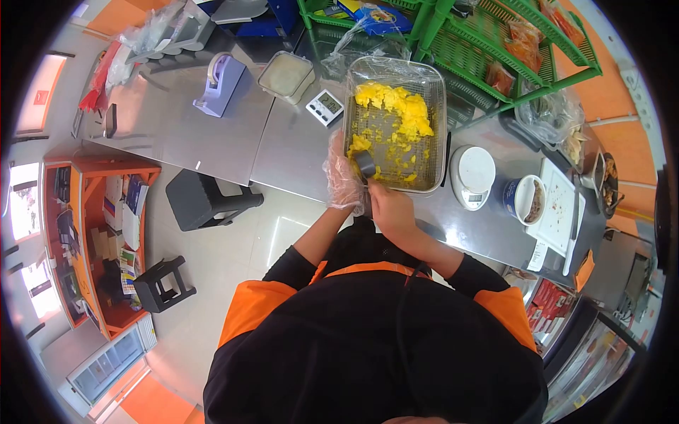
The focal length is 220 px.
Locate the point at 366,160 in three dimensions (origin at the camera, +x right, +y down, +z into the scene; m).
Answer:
(0.052, -0.114, 0.409)

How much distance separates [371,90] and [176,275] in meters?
1.877

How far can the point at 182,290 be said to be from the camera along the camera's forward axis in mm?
1435

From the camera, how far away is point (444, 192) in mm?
471

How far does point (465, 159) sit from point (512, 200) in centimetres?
16.8

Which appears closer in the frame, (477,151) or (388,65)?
(388,65)

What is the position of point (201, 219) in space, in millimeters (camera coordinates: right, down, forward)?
(-690, -2, 936)

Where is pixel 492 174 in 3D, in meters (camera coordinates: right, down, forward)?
(0.365, -0.108, 0.421)

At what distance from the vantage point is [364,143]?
1.427 feet

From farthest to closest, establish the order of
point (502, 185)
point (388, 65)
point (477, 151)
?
point (502, 185)
point (477, 151)
point (388, 65)

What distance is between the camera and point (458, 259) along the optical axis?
0.327 metres

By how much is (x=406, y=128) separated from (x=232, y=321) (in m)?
0.493

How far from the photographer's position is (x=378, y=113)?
440 mm

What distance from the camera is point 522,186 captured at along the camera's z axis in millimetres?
407

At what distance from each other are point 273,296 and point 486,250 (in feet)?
1.763

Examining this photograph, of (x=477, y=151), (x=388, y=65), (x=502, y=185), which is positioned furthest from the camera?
(x=502, y=185)

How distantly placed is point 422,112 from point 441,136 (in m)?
0.068

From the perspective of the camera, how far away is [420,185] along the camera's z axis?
455mm

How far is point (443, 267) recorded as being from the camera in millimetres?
329

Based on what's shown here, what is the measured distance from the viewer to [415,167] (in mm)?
462

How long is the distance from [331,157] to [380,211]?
13.3cm
